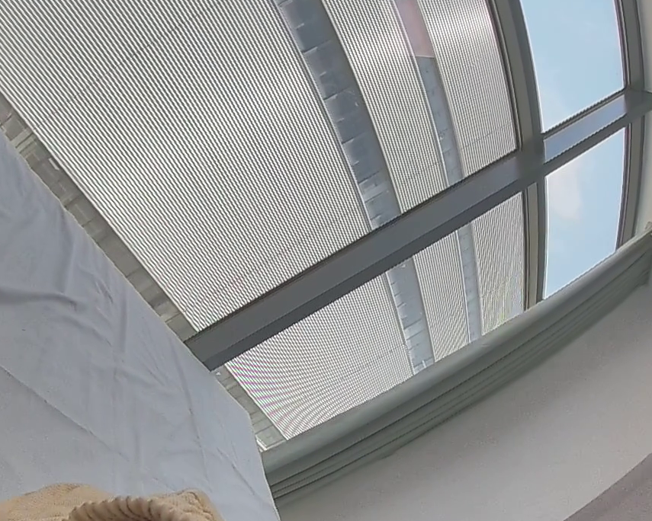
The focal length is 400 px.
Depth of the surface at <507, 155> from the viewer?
approximately 1.763 meters
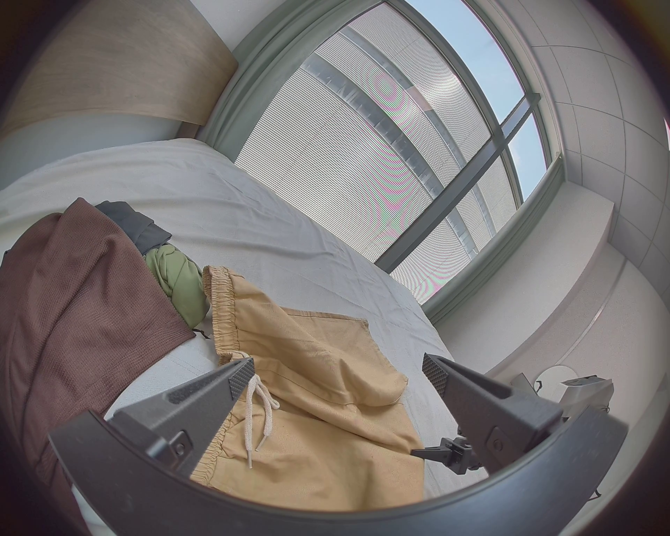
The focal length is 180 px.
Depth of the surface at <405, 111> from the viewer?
approximately 0.933 meters
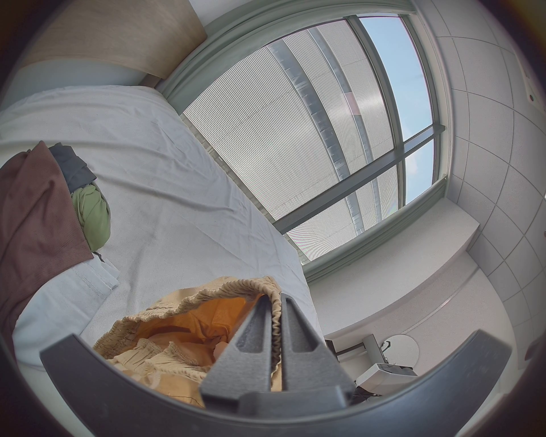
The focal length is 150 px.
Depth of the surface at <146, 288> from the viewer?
approximately 0.236 meters
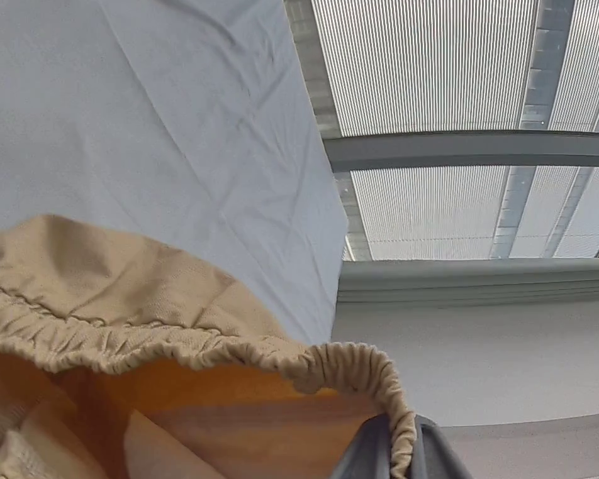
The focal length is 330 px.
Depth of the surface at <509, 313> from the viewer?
approximately 1.780 meters
